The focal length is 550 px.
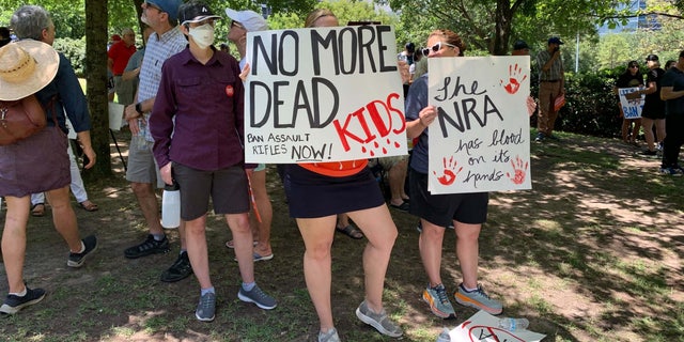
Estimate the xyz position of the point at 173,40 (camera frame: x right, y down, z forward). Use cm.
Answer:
(-113, -88, 372)

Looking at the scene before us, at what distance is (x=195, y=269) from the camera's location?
11.2 ft

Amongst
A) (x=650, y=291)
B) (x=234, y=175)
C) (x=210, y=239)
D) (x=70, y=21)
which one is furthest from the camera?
(x=70, y=21)

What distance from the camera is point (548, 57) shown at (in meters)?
10.4

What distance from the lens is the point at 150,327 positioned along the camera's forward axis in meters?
3.30

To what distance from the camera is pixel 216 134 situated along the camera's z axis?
3.21m

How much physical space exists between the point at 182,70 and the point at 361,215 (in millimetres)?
1315

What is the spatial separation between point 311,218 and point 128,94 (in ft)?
20.1

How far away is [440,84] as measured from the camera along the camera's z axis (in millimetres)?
3020

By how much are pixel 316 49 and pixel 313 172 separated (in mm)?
618

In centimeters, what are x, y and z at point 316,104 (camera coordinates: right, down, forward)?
(-12, -33, 274)

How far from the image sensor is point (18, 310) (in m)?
3.46

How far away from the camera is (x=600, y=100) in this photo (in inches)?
495

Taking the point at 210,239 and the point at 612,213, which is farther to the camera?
the point at 612,213

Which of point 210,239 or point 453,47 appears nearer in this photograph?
point 453,47

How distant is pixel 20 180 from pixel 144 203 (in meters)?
1.07

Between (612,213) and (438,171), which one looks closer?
(438,171)

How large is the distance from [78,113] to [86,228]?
196cm

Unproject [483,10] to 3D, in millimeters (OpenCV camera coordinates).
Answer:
(6643, -7545, 25938)

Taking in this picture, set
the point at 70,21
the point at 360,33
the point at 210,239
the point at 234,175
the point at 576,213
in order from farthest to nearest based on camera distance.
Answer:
1. the point at 70,21
2. the point at 576,213
3. the point at 210,239
4. the point at 234,175
5. the point at 360,33

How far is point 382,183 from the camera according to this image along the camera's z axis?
6039 mm

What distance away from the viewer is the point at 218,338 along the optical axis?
3191 mm

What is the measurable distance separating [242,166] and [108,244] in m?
2.03
